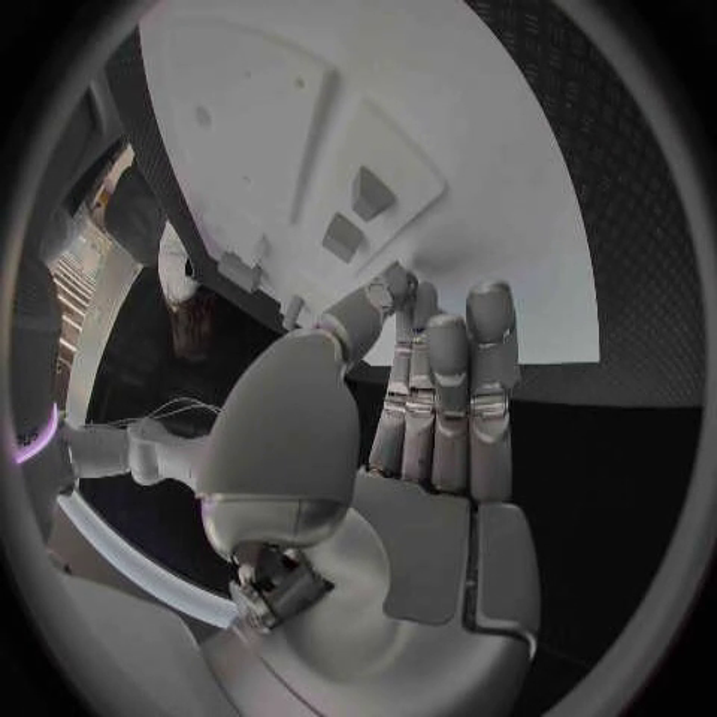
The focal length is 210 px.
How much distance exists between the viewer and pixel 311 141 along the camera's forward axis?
0.265 feet

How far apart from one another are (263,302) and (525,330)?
46.1 cm

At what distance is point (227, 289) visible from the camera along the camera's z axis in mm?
462

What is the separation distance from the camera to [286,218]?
138 millimetres

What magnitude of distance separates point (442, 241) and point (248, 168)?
0.136 metres

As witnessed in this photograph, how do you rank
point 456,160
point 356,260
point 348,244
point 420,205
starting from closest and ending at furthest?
point 456,160 < point 420,205 < point 348,244 < point 356,260

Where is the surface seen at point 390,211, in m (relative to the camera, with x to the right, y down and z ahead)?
(0.016, -0.064, 0.098)

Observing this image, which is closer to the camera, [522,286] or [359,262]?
[522,286]

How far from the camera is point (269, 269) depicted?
0.243m

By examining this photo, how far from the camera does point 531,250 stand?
0.259ft

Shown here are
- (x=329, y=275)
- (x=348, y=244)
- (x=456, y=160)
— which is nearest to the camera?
(x=456, y=160)

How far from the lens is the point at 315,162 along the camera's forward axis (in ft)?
0.315

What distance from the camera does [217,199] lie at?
0.145 meters

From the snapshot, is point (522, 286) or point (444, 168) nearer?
point (444, 168)

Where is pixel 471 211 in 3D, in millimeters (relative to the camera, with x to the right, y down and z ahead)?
(56, -60, 83)

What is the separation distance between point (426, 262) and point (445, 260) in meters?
0.014

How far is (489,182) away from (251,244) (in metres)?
0.219

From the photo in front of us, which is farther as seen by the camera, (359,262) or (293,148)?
(359,262)

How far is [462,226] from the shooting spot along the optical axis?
0.305ft

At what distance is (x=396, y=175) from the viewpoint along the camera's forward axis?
0.262 feet

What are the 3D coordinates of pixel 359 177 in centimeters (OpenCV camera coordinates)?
(0.0, -6.9, 8.1)

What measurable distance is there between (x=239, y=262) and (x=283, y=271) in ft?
0.214
